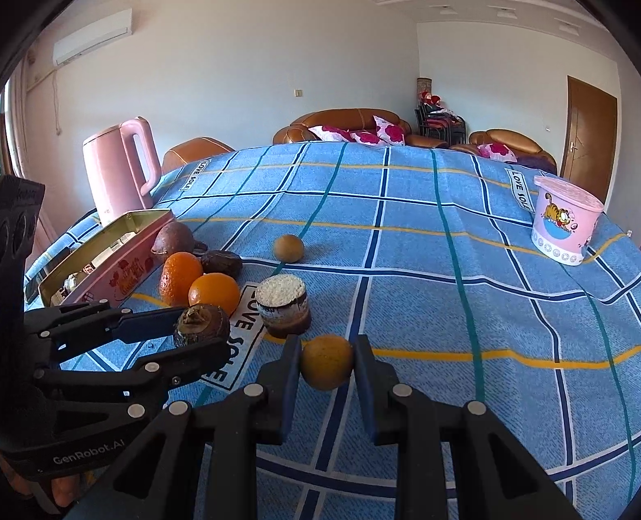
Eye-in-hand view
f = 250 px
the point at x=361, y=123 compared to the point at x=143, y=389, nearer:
The point at x=143, y=389.
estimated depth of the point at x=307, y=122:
2376 mm.
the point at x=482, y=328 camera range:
135 mm.
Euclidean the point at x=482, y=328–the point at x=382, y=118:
3307 mm.
